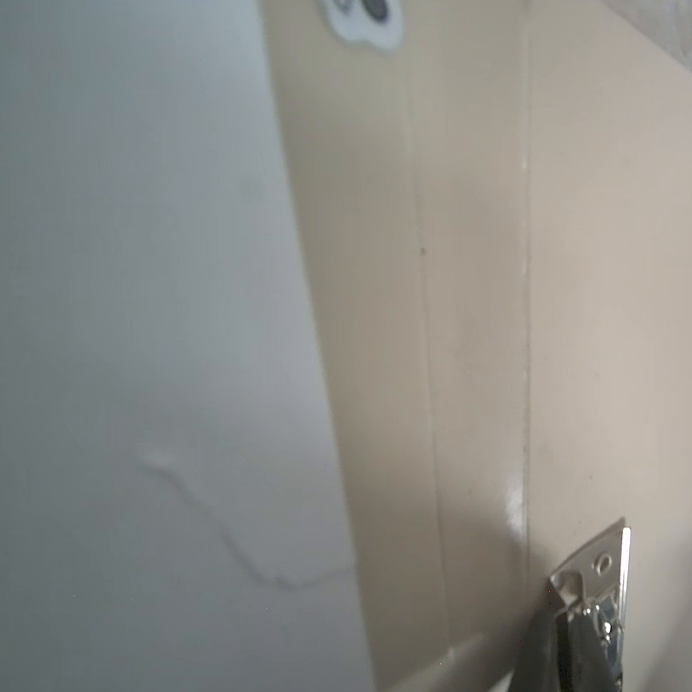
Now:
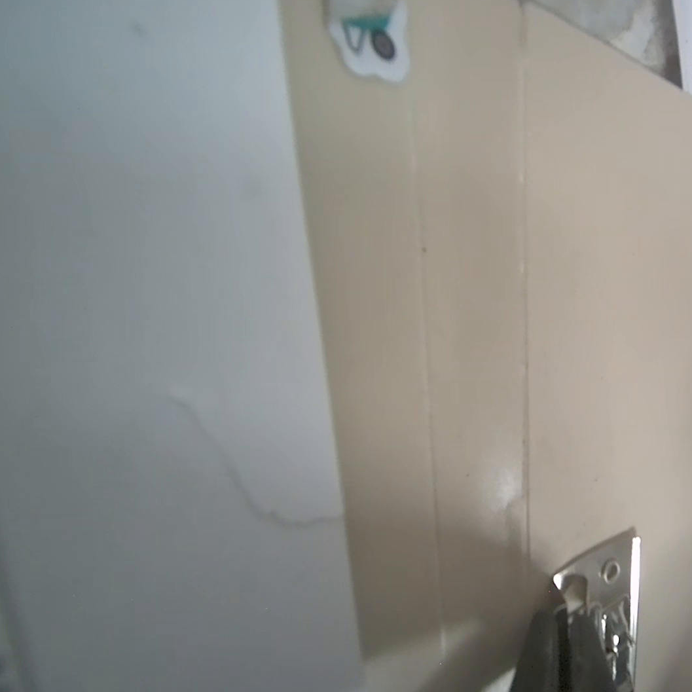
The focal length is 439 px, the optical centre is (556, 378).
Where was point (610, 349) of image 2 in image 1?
[652, 362]
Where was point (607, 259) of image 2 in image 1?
[661, 287]
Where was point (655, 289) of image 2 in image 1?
[685, 323]
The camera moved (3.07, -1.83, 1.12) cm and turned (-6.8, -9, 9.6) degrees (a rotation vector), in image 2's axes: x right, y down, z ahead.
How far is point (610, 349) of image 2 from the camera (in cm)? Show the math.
In image 1: (652, 362)
Lens distortion: small
Without the rotation = (652, 362) rotated by (6.8, 9, -9.6) degrees = (720, 285)
Shift in x = 720 - 610 = 110 px
Pixels from centre = 720 - 556 = 164 px
Depth = (focal length · move right - pixels from centre · move ahead) / shift = (439 · 3.07 - 164 · 1.12) / 110 = (1347.73 - 183.68) / 110 = 1164.05 / 110 = 10.6 cm
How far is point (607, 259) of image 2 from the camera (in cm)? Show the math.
In image 1: (661, 287)
Lens distortion: small, but non-square pixels can throw off triangulation
Depth ≈ 10.3 cm
